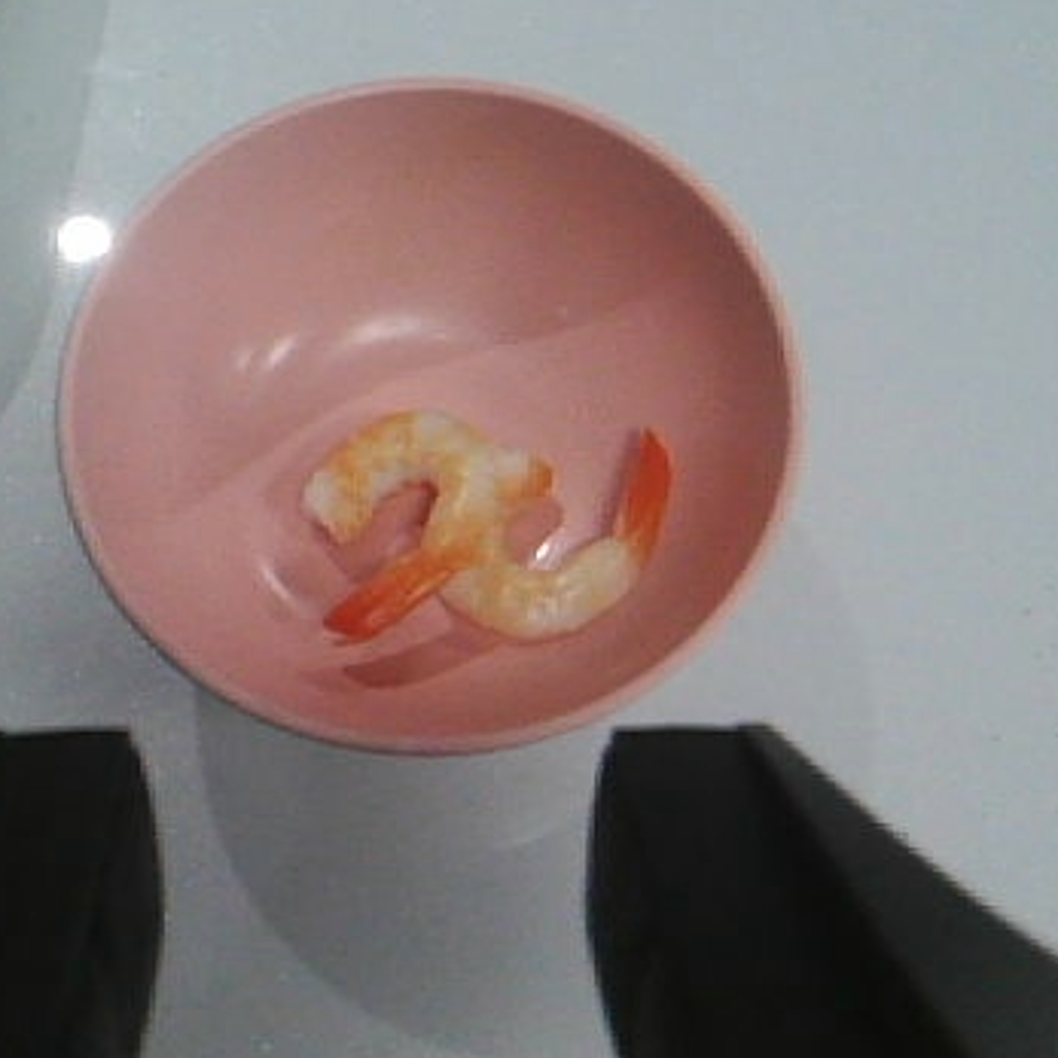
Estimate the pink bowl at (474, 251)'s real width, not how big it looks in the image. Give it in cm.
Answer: Around 13.3 centimeters across.
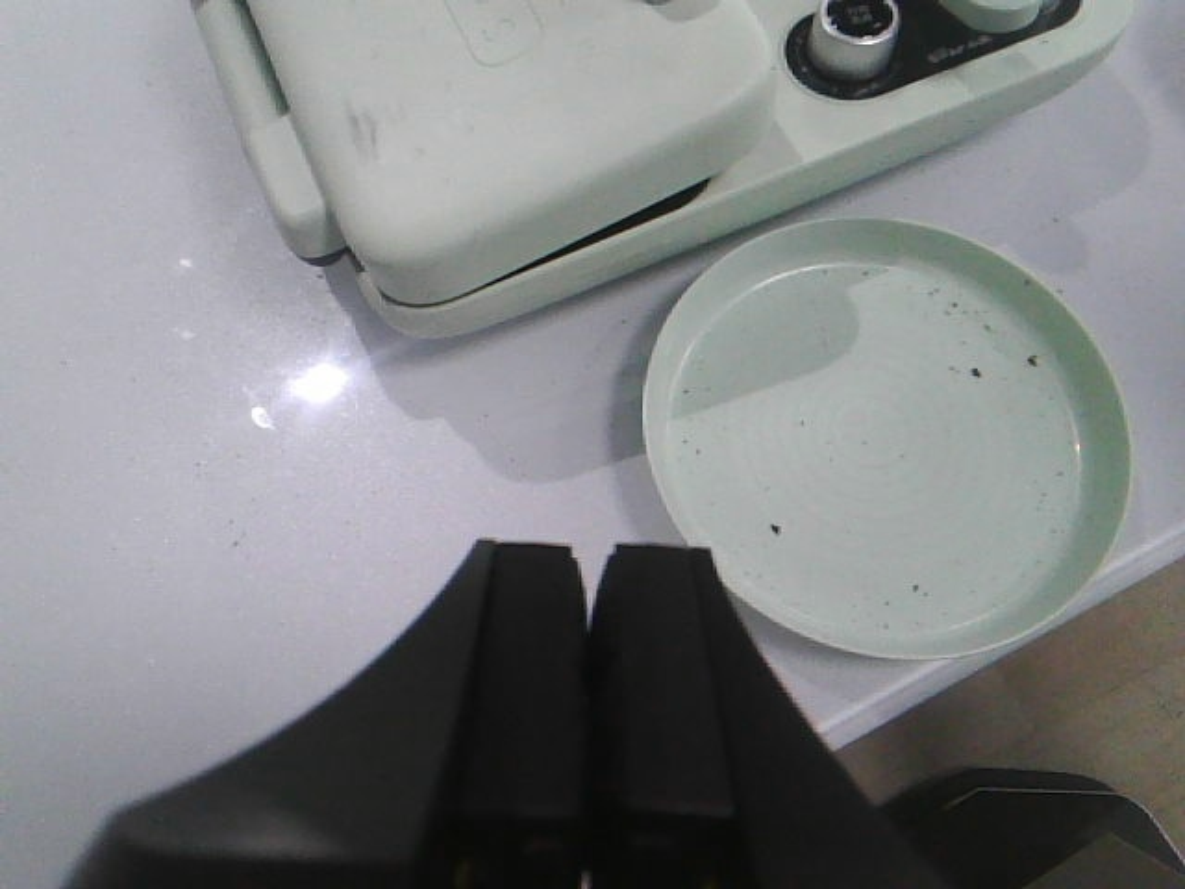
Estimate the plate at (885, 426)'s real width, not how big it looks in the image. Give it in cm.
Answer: Around 18.4 centimeters across.
